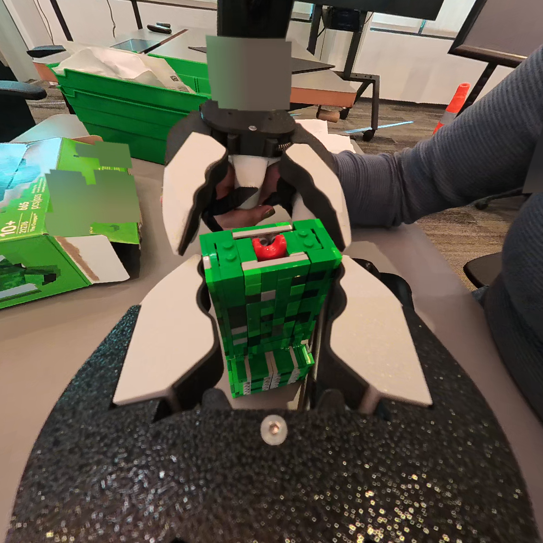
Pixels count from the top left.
the surface at (x=522, y=258) minus the surface at (x=195, y=260) depth: 0.09 m
the surface at (x=419, y=8) minus the surface at (x=485, y=153) depth: 1.69 m
the surface at (x=158, y=8) minus the surface at (x=24, y=188) depth: 2.43 m
the surface at (x=484, y=495) range from camera: 0.04 m
Euclidean distance the surface at (x=522, y=258) to the surface at (x=24, y=188): 0.49 m
